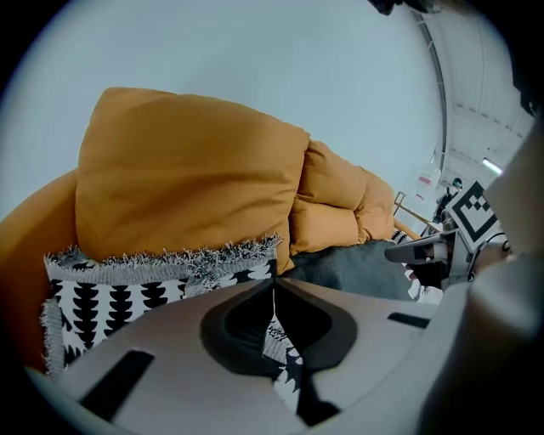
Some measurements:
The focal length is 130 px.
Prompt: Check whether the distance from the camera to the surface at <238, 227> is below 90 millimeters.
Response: no

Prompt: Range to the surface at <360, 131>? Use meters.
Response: ~0.478 meters

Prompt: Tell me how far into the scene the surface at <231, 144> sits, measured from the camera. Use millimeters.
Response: ~185 millimeters

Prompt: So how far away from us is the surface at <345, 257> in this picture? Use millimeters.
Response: ~400 millimeters

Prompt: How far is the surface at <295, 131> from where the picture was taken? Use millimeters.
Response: ~260 millimeters

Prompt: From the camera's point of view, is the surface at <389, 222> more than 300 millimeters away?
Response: yes

